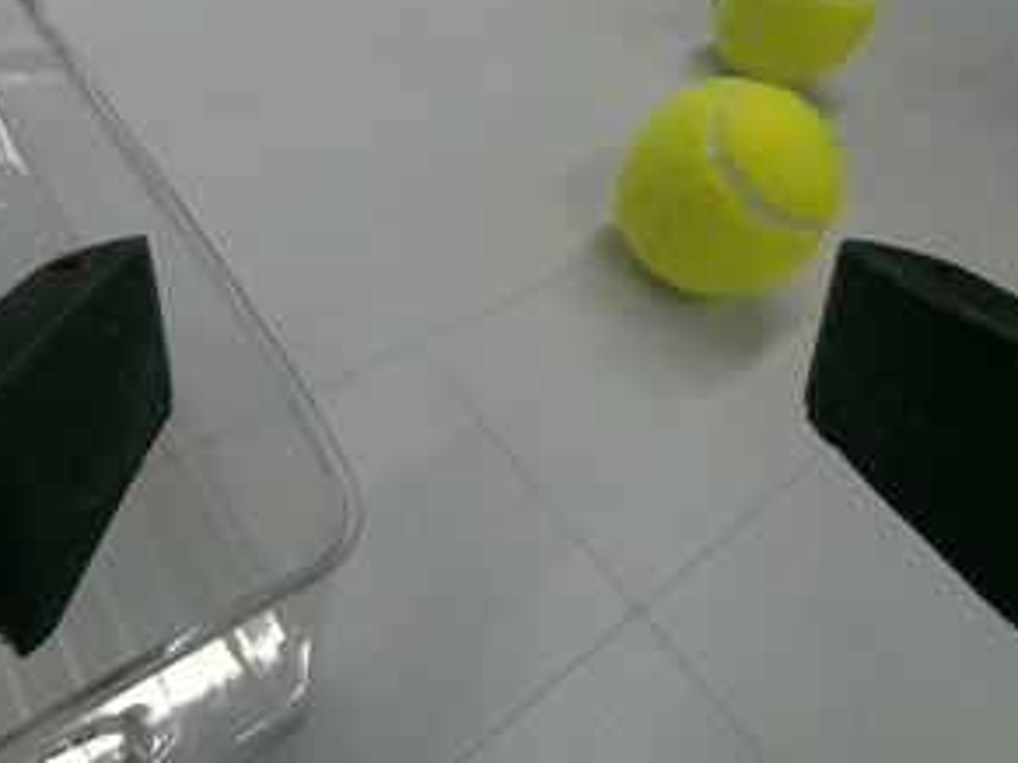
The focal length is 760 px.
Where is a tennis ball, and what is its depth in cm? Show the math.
Position in the image: (732, 169)
Edge pixels: (617, 187), (837, 187)
Apparent size = 837 - 617 = 220 px
Real size ≈ 6.1 cm
Depth = focal length * real size / apparent size = 760 * 6.1 / 220 = 21.1 cm
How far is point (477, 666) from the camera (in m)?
0.165
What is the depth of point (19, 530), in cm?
6.7
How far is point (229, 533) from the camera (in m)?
0.172
